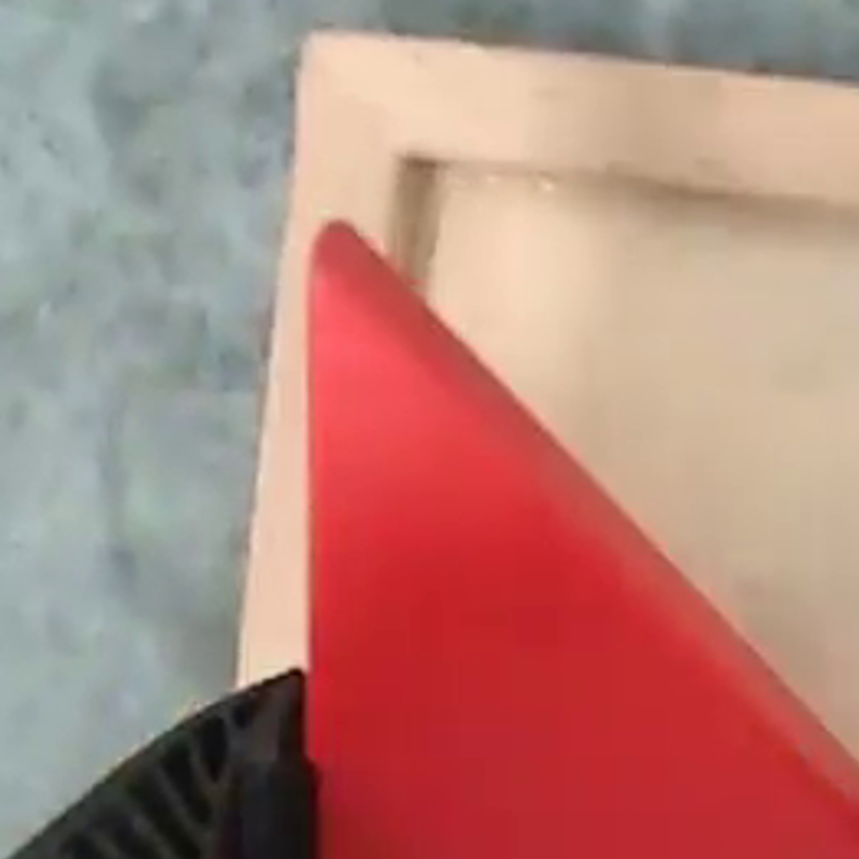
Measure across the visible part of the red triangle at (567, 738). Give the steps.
Actual size: about 3.9 cm
Endpoints: (310, 735), (834, 742)
Size in the image = sqrt((834 - 310)^2 + (742 - 735)^2) = 524 px
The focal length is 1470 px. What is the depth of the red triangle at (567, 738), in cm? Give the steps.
Depth = focal length * actual size / size in the image = 1470 * 3.9 / 524 = 10.9 cm
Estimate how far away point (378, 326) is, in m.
0.10
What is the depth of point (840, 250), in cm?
13.0
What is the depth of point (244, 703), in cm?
11.6
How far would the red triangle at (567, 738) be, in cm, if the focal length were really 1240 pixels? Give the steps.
Depth = focal length * actual size / size in the image = 1240 * 3.9 / 524 = 9.2 cm
